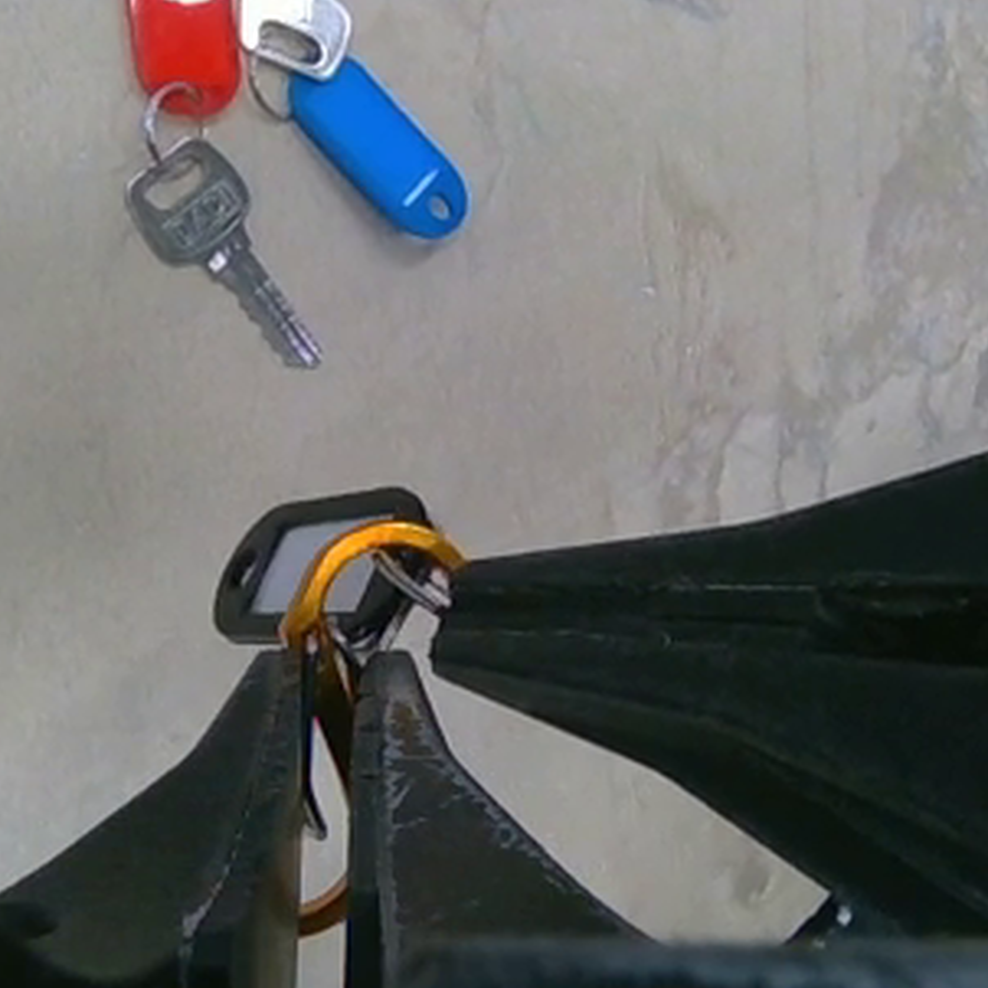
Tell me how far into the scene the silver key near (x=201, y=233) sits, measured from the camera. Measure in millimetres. It's about 256 mm away.
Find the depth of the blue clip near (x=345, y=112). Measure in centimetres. It's 27.1 cm away.
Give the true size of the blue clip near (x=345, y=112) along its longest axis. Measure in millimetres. close to 43 mm
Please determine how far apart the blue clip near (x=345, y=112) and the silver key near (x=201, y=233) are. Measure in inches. About 1.7 in.
